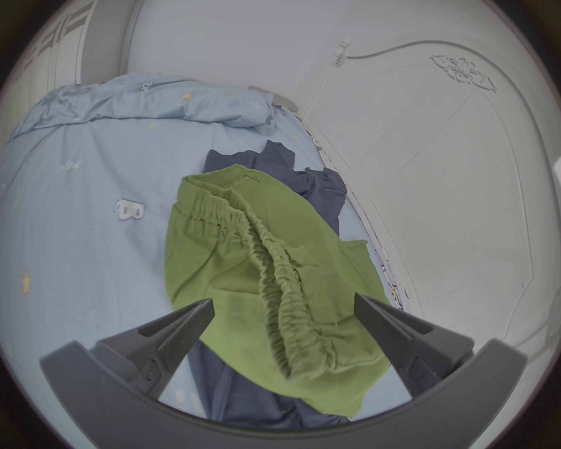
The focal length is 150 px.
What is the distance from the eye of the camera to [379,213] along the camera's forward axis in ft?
1.310

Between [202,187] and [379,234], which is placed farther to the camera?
[379,234]

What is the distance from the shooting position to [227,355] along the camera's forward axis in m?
0.108

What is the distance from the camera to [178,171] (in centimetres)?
23.9

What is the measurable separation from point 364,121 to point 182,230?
0.629 metres

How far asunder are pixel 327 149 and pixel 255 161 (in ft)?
1.425

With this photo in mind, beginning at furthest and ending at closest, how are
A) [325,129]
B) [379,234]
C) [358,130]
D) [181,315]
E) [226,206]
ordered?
[325,129] > [358,130] > [379,234] > [226,206] > [181,315]

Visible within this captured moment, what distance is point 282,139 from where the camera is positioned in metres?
0.488

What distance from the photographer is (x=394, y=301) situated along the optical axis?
289mm

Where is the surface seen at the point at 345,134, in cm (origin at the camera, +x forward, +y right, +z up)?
(52.4, 26.5, 36.0)

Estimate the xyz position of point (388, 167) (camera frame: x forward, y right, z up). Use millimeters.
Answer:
(369, 321, 166)

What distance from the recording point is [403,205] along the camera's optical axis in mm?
332

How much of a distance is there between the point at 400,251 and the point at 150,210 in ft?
1.778

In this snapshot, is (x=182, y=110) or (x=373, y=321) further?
(x=182, y=110)

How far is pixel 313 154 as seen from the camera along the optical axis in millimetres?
528

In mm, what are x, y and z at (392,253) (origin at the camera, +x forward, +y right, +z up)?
(349, 310, -80)

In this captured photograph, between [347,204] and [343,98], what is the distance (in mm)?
516

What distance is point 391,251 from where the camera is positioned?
1.158 feet

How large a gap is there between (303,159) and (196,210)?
0.414 m

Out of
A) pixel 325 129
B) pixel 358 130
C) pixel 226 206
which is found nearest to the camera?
pixel 226 206

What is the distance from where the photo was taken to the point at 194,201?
0.133m

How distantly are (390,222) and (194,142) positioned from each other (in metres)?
0.549

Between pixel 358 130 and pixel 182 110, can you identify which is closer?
pixel 182 110
